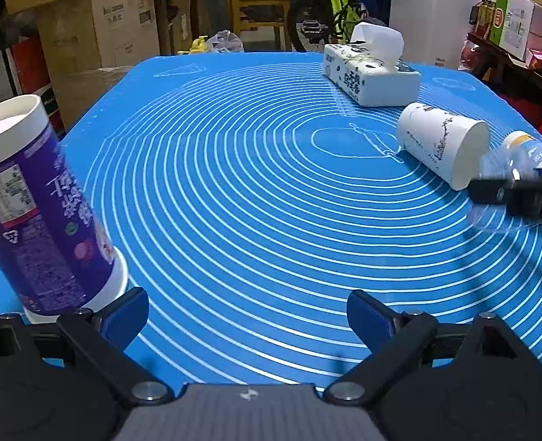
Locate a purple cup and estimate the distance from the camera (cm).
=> x=33, y=206, 12.4 centimeters
